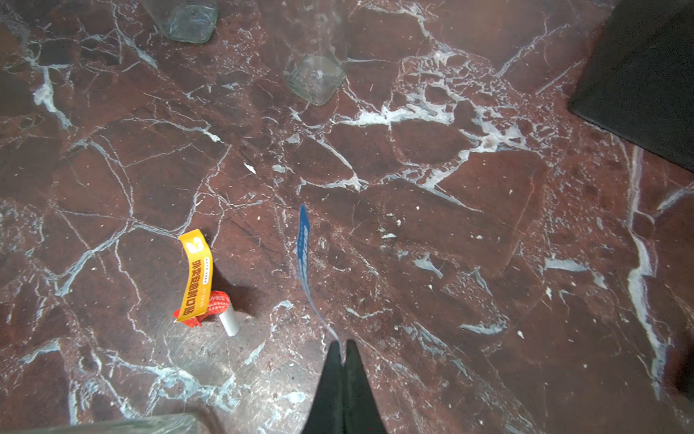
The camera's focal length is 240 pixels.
Along the camera's viewing axis, the thin label strip at <304, 256> is 21.1 cm out.
The straight-line distance between the white stub at <229, 322> and the point at <349, 50> is 27.0 cm.
Seen from the camera, the point at <610, 337> lies at a depth of 19.0 cm.
Between the point at <66, 56> and the point at <288, 204>, the one that comes first in depth is the point at <288, 204>.
The camera sees the white stub at <229, 322> at a depth of 17.8 cm.
